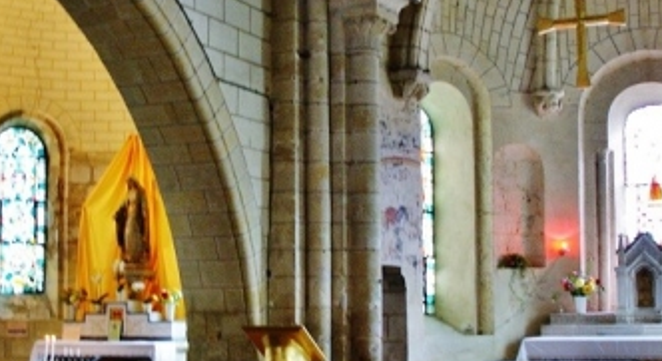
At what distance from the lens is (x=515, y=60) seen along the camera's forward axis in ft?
49.6

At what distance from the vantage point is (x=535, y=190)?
15337 millimetres

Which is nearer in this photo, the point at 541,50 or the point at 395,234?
the point at 395,234

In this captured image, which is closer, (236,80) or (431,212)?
(236,80)

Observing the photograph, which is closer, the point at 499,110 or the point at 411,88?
the point at 411,88

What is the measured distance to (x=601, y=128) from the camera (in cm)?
1556

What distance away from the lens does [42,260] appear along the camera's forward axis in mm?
15450

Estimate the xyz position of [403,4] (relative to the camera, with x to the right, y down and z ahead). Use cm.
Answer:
(65, -156, 1138)

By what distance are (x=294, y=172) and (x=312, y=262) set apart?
0.78 m

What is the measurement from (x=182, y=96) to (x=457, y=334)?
5.64 m

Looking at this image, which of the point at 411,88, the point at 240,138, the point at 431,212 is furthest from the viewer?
the point at 431,212

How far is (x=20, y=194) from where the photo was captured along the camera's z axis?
50.7 ft

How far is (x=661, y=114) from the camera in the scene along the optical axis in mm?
15669

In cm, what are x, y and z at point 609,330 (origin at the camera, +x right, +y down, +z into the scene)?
(308, 166, 1409)

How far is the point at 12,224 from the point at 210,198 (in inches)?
232

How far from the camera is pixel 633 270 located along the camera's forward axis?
14.4 meters

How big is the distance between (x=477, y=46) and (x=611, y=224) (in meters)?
2.75

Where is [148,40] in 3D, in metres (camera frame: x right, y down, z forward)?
(-1.37, -1.05, 9.52)

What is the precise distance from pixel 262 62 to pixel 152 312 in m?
4.37

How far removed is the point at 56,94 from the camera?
15.6 m

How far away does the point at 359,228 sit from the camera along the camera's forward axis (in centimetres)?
1092

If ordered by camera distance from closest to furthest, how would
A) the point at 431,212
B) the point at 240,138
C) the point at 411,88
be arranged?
the point at 240,138, the point at 411,88, the point at 431,212

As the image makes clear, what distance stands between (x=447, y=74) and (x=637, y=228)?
3189 mm
